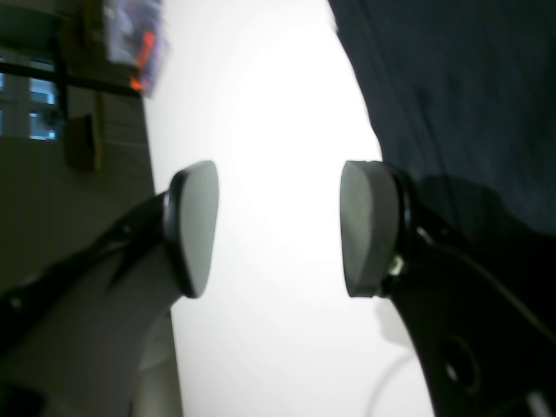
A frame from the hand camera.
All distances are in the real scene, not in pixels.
From point (408, 380) to point (196, 138) it is 0.36 m.
In terms of distance to the camera, between point (282, 374) and point (196, 138) the larger belongs to point (196, 138).
From the viewpoint of this photo, point (520, 196) is 0.12 m away.
The z-distance from the camera to point (310, 229) is 0.23 m.
Along the camera's viewing axis, point (81, 172) is 1.99 m out.
